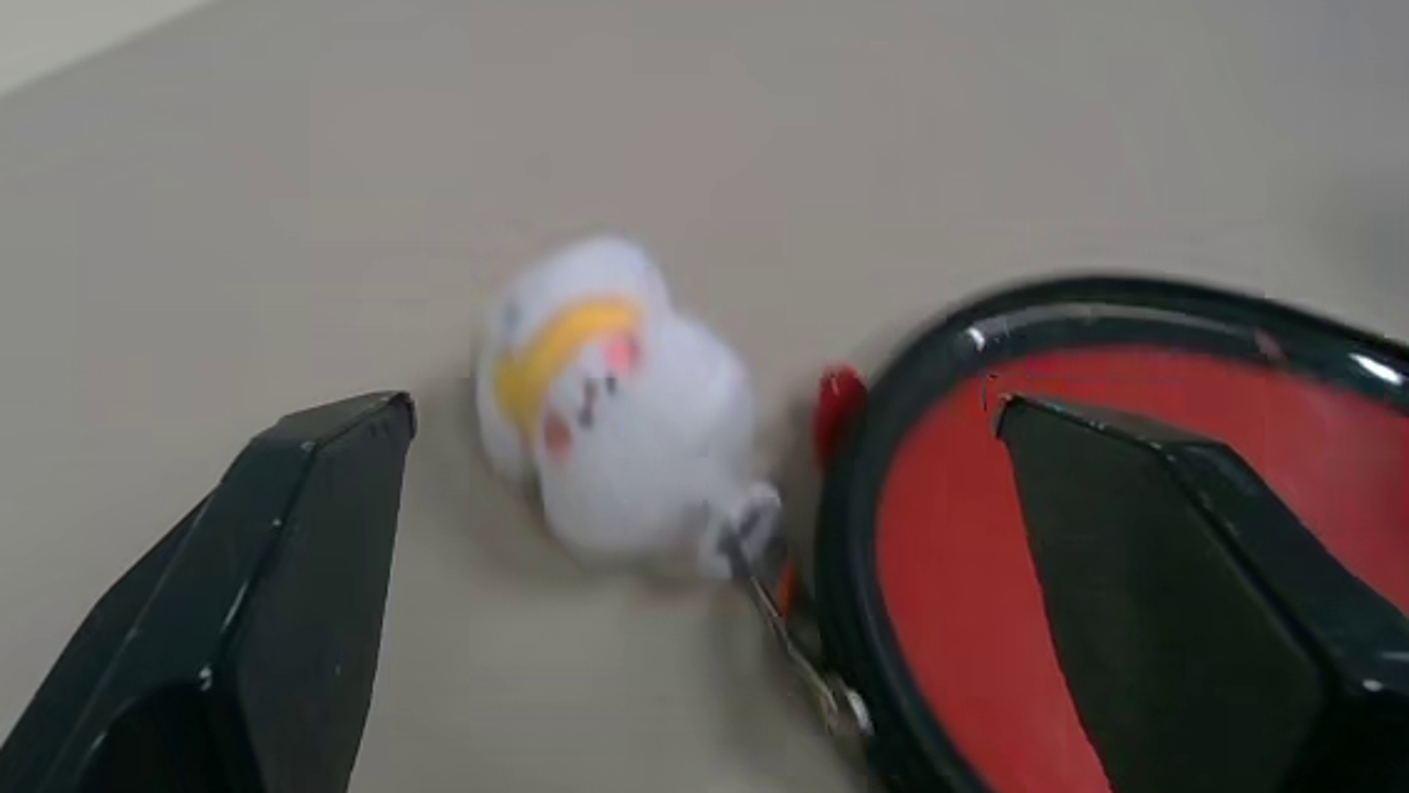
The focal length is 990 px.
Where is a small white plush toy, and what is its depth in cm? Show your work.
Location: (615, 401)
Endpoints: (511, 286), (728, 543)
Span in pixels = sqrt((728 - 511)**2 + (543 - 286)**2) = 336 px
Real span ~ 6.6 cm
Distance = focal length * real span / span in pixels = 990 * 6.6 / 336 = 19.4 cm
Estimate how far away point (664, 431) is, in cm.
17.8
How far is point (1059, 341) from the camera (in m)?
0.234
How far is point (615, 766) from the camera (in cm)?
17.6
